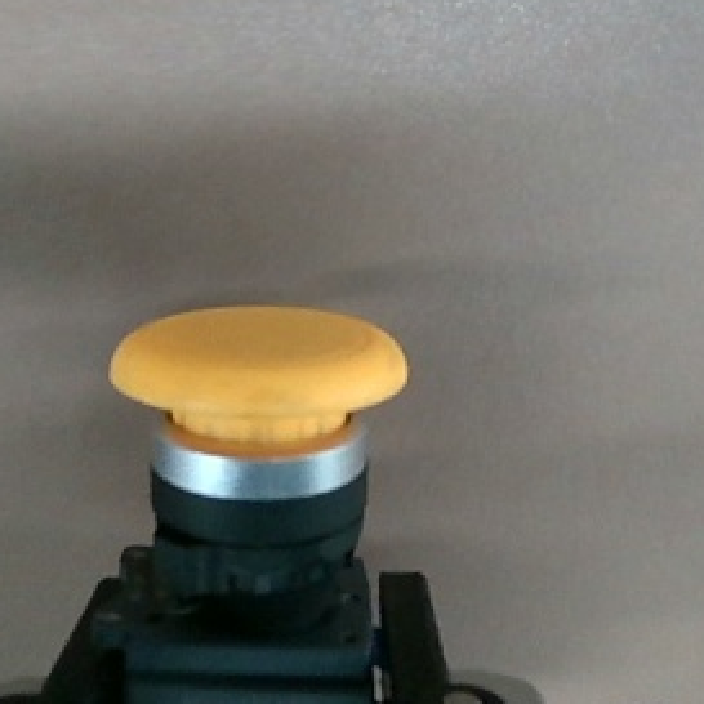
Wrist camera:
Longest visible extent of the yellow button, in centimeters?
Roughly 3.8 cm
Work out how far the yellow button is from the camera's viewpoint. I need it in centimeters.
Roughly 12.6 cm
